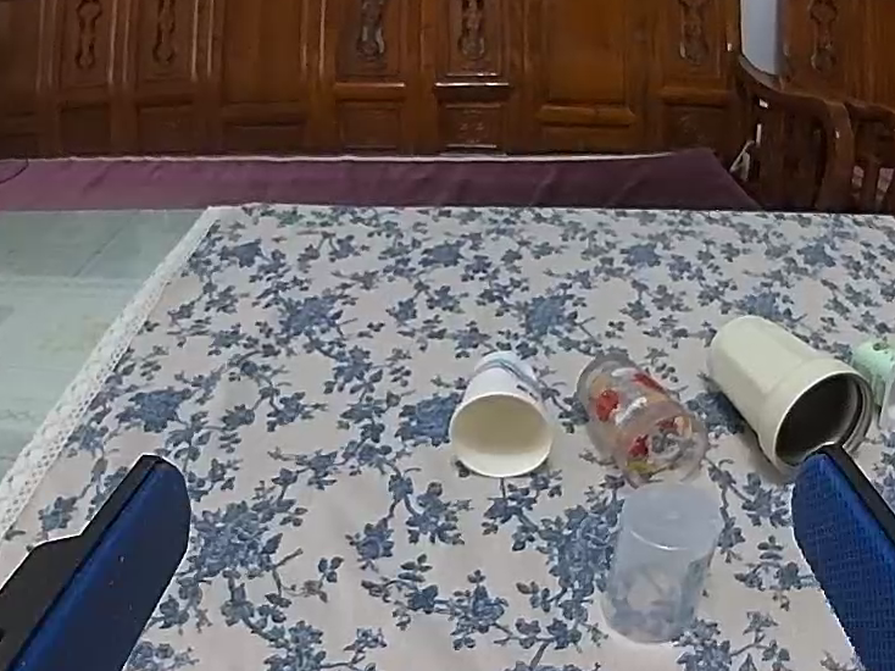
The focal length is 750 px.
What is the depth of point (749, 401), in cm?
52.7
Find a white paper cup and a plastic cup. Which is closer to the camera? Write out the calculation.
White paper cup: at (504, 432), depth ≈ 51.4 cm
Plastic cup: at (666, 532), depth ≈ 36.5 cm
Comparison: 36.5 < 51.4
Closer: plastic cup
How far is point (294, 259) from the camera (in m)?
0.840
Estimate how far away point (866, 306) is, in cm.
76.2
